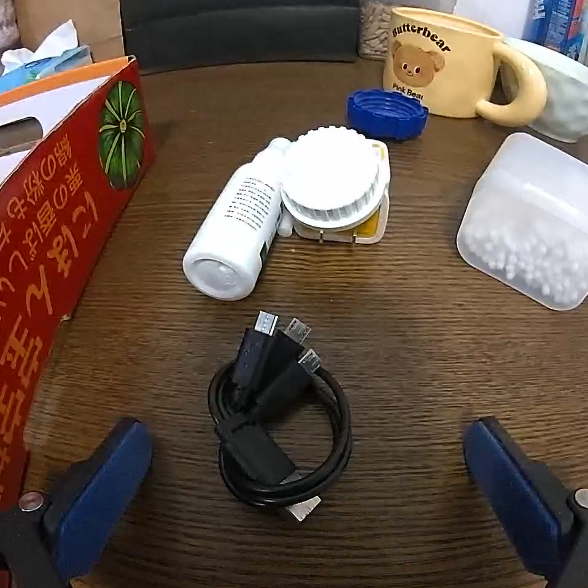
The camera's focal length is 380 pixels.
How far back from the lens is the white lid located at (337, 174)? (in cm) Answer in JSON.

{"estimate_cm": 12.7}

How wide is the small white bottle located at (228, 251) where the fingers would close on it? (in cm) Answer in JSON.

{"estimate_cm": 2.7}

What distance is the yellow bear mug from the camera at? (in cm) Answer in JSON.

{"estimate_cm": 21.8}

